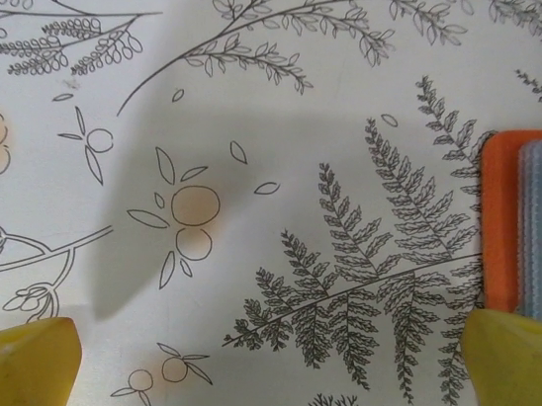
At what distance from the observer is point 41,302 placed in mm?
99

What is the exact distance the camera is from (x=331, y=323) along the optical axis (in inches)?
4.15

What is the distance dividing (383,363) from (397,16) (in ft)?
0.317

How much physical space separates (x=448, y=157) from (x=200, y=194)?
0.070 meters

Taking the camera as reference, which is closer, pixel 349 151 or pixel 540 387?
pixel 540 387

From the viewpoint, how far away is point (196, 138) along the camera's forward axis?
0.102 m

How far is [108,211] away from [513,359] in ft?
0.320

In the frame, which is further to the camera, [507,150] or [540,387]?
[507,150]

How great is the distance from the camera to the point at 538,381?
7.0 cm

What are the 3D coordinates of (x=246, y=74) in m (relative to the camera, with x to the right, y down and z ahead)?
(-0.007, -0.035, 0.104)

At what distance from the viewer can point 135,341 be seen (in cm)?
10.1

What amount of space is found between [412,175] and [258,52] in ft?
0.178

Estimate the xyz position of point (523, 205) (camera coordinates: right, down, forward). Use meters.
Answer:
(0.068, 0.001, 0.104)

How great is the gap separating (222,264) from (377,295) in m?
0.043

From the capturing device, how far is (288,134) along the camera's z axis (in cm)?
10.5

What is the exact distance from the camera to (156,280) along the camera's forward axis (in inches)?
3.99

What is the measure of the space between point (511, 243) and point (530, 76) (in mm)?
49

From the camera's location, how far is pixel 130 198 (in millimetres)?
101

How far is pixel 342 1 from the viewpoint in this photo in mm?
106

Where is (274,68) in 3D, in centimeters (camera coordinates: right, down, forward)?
(0.1, -3.7, 10.4)
